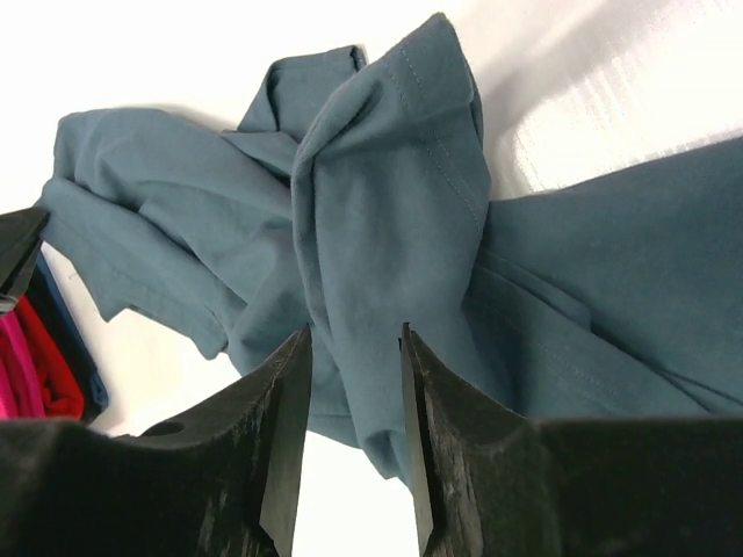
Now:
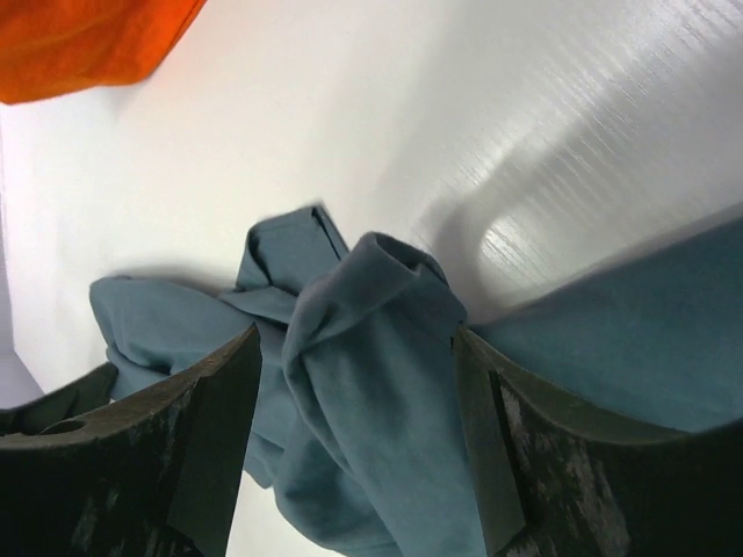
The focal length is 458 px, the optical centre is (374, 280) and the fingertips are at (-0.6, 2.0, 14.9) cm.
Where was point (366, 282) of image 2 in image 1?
[426, 70]
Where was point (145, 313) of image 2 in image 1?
[132, 137]
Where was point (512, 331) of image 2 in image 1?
[539, 208]
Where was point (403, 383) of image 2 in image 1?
[411, 227]
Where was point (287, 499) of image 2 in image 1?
[242, 346]
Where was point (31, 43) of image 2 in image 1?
out of view
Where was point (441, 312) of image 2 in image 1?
[468, 170]
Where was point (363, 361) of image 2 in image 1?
[377, 193]
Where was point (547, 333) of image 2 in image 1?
[573, 218]
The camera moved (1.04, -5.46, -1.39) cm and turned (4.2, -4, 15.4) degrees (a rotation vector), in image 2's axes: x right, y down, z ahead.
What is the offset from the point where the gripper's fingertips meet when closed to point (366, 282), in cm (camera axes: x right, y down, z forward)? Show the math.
Match in image 1: (426, 70)
Lens distortion: small
Without the rotation = (426, 70) rotated by (-4.2, 4, -15.4) degrees = (404, 98)
Disparity in y = 98 − 282 = -184 px
Pixels from centre = 98 − 280 = -182 px
Depth = (focal length × move down − pixels from centre × move ahead) / disparity = (458 × (-5.46) − (-182) × (-1.39)) / (-184) = (-2500.68 − 252.98) / (-184) = -2753.66 / (-184) = 15.0 cm
Right of the camera = (x − centre x) × depth / focal length = (366 − 374) × 15.0 / 458 = -0.3 cm
Down from the camera = (y − centre y) × depth / focal length = (282 − 280) × 15.0 / 458 = 0.1 cm
From the fingertips = (right, down, depth) − fingertips = (-0.3, 0.1, 15.0) − (-0.6, 2.0, 14.9) = (0.3, -1.9, 0.1) cm
If I closed now, would that point be between the fingertips? maybe
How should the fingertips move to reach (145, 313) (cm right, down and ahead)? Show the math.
Match in image 1: (132, 137)
Lens distortion: small
Without the rotation = (132, 137) rotated by (-4.2, 4, -15.4) degrees = (151, 238)
Disparity in y = 238 − 313 = -75 px
Pixels from centre = 238 − 280 = -42 px
Depth = (focal length × move down − pixels from centre × move ahead) / disparity = (458 × (-5.46) − (-42) × (-1.39)) / (-75) = (-2500.68 − 58.38) / (-75) = -2559.06 / (-75) = 34.1 cm
Right of the camera ≈ -17.2 cm
Down from the camera ≈ 2.5 cm
From the fingertips = (right, down, depth) − fingertips = (-17.2, 2.5, 34.1) − (-0.6, 2.0, 14.9) = (-16.6, 0.5, 19.2) cm
If I closed now, would that point be between the fingertips? no
